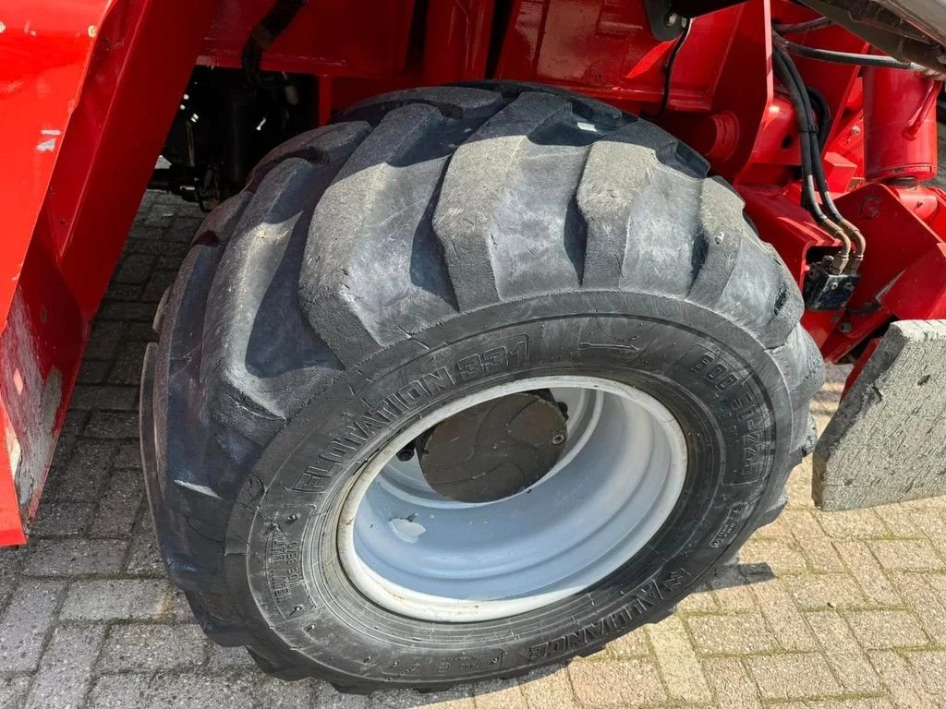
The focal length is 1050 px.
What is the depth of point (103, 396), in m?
2.586
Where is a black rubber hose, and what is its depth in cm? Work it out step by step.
Position in the image: (819, 169)
Opposite edges: (783, 52), (857, 270)
Size in pixels = √((857 - 783)² + (270 - 52)²) = 230 px
Actual size ≈ 45.3 cm
Distance from the camera = focal length × actual size / size in pixels = 1050 × 45.3 / 230 = 206.8 cm
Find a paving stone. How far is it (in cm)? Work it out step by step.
Position in the image: (116, 599)
Opposite edges: (64, 604), (169, 596)
Size in pixels = √((169 - 64)² + (604 - 596)²) = 105 px
Actual size ≈ 21.8 cm
Distance from the camera = focal length × actual size / size in pixels = 1050 × 21.8 / 105 = 218.0 cm
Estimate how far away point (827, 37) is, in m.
2.217
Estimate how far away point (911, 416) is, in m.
2.009
